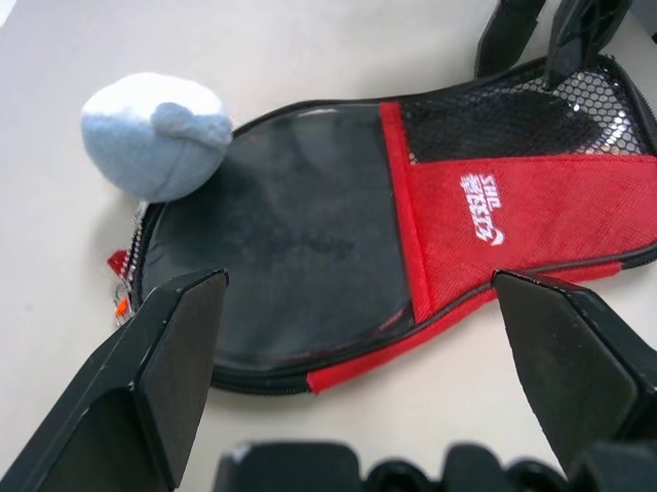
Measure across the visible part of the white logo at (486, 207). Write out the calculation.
Physical size ~ 1.4 cm
Endpoints: (470, 213), (499, 204)
Size in the image = sqrt((499 - 470)**2 + (213 - 204)**2) = 30 px
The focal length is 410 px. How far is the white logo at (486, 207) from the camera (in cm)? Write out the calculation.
Distance from the camera = focal length * physical size / size in the image = 410 * 1.4 / 30 = 19.1 cm
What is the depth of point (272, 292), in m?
0.19
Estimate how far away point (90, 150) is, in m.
0.19
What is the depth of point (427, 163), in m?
0.21
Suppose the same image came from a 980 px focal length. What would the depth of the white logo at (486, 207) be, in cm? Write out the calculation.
Distance from the camera = focal length * physical size / size in the image = 980 * 1.4 / 30 = 45.7 cm
